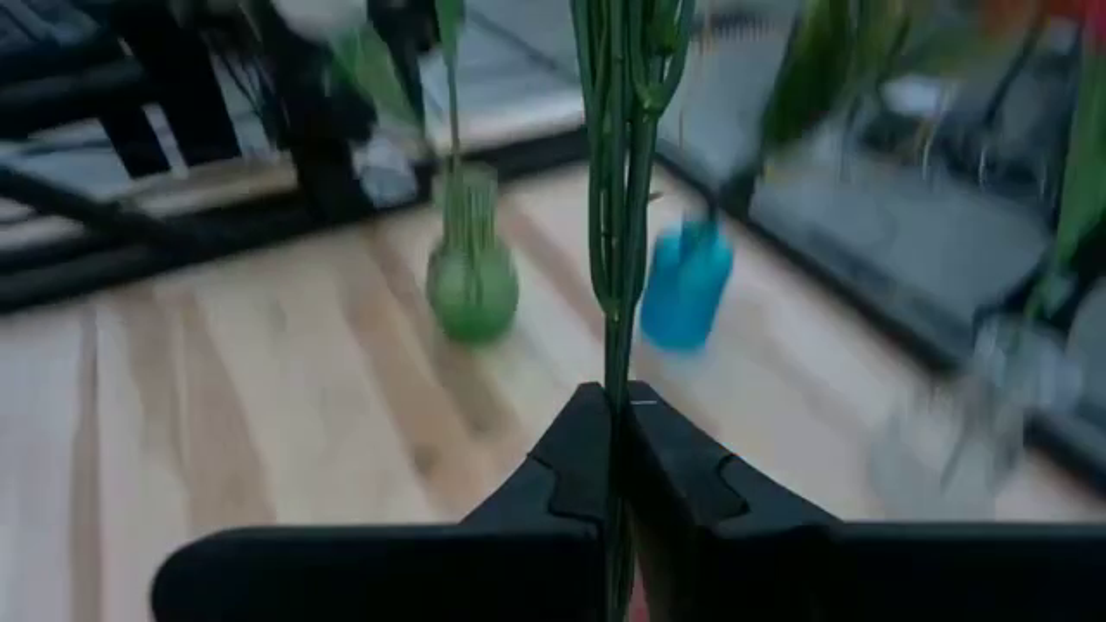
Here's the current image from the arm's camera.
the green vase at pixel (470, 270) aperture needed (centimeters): 6.0
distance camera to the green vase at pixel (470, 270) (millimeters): 409
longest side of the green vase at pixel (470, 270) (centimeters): 13.5
